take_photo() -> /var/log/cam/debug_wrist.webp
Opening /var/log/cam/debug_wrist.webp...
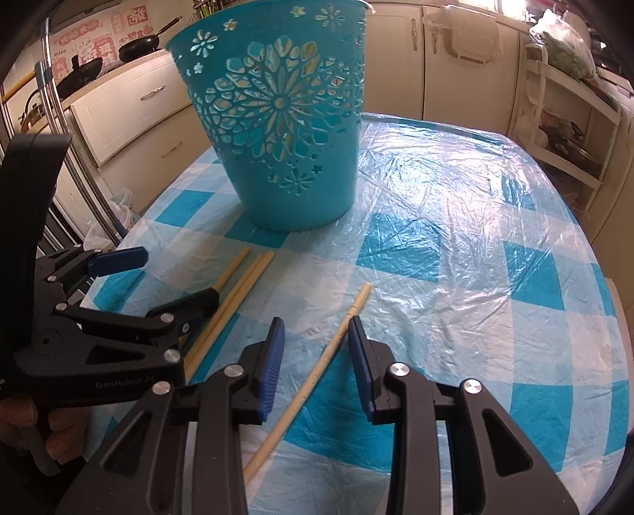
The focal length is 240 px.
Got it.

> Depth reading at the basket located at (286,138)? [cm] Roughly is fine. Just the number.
12
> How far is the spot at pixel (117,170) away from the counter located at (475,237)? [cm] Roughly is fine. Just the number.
122
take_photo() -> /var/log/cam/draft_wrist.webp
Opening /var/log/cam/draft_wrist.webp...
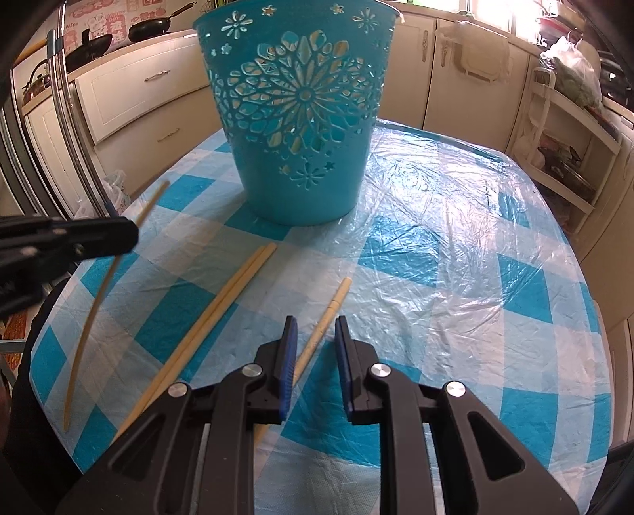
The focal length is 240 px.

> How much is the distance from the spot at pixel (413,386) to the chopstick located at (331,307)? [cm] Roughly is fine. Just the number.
8
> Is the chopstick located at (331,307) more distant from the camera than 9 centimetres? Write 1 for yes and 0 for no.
1
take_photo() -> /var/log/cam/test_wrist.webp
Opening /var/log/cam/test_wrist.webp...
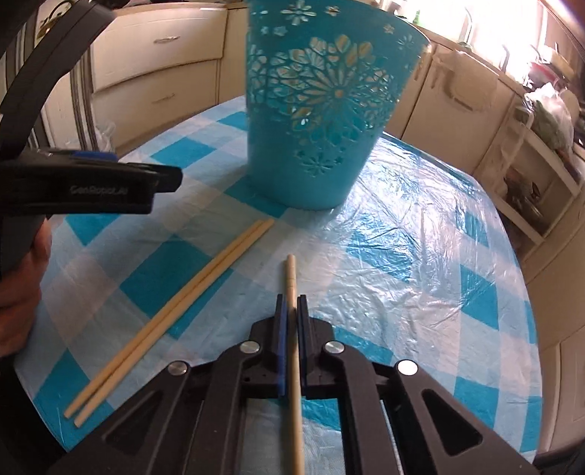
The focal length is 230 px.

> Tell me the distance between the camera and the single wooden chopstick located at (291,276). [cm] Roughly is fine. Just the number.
14
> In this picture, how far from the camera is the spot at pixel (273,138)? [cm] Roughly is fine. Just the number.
15
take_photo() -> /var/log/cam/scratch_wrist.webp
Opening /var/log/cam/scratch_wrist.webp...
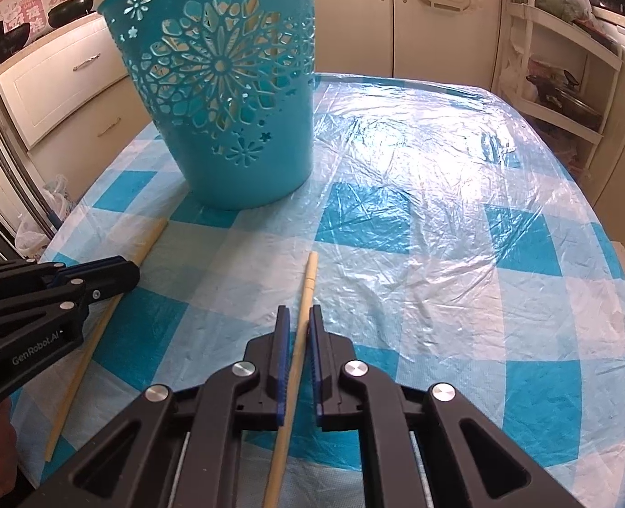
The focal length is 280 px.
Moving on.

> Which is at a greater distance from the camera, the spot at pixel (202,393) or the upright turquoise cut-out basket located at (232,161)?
upright turquoise cut-out basket located at (232,161)
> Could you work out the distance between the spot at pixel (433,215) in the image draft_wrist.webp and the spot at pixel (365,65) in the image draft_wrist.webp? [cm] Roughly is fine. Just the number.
14
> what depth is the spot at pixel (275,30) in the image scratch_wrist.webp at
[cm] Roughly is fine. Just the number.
10
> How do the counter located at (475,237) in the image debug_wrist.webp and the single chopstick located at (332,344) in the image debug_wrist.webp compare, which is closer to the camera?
single chopstick
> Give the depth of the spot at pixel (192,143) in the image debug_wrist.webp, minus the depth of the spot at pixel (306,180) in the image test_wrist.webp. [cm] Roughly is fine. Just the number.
93
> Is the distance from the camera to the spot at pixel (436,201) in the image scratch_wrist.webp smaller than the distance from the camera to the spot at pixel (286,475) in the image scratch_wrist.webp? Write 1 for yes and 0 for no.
0
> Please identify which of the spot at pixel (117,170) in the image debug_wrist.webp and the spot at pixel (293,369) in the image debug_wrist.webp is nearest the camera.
spot at pixel (293,369) in the image debug_wrist.webp
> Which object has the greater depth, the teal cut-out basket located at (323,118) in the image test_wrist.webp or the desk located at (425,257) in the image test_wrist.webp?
desk
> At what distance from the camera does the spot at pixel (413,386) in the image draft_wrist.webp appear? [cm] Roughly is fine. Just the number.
7
